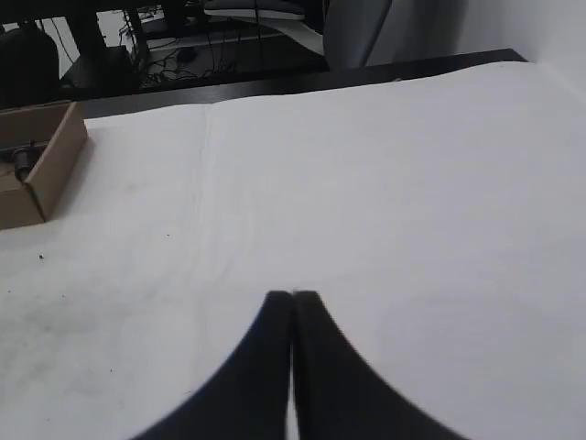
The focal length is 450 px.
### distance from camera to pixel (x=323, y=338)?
3.6 in

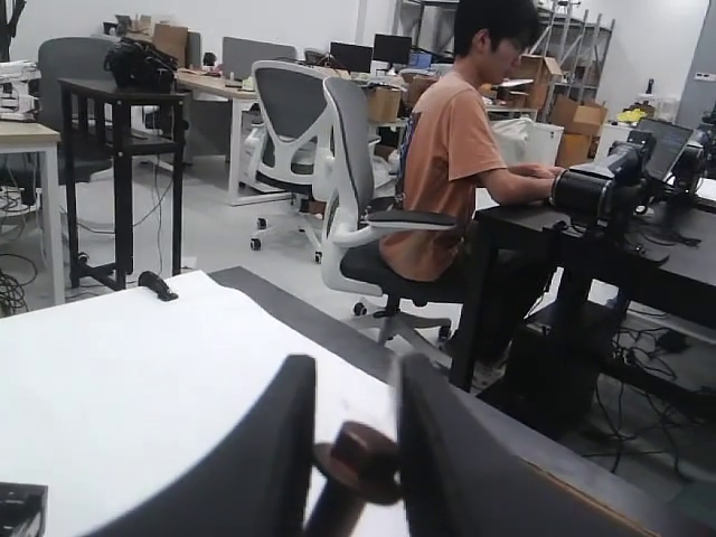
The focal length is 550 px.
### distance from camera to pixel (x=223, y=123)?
170.0 in

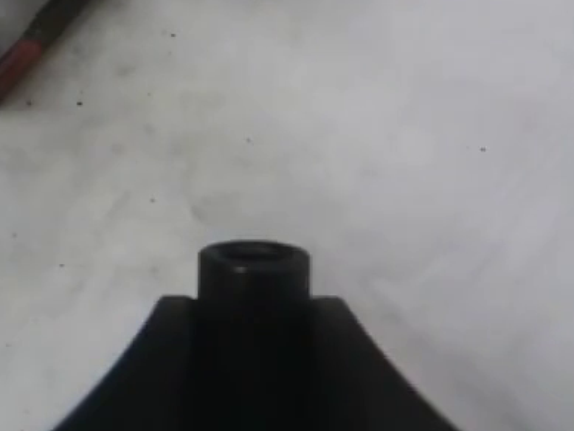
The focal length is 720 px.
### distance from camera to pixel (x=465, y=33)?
10.3 in

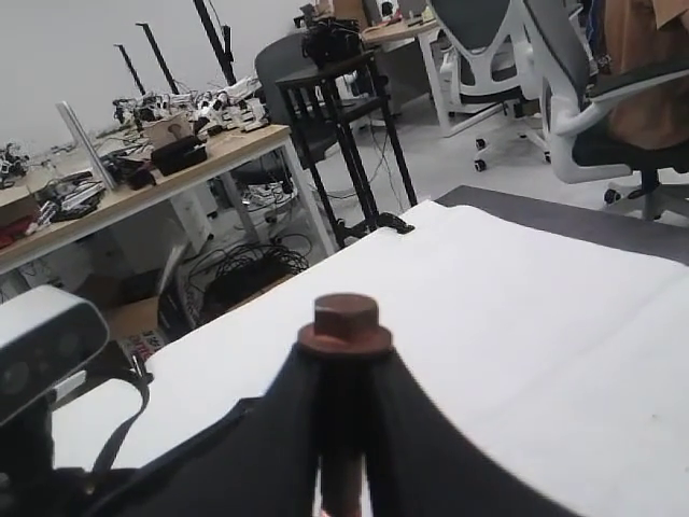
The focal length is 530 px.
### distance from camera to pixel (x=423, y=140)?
147.0 in

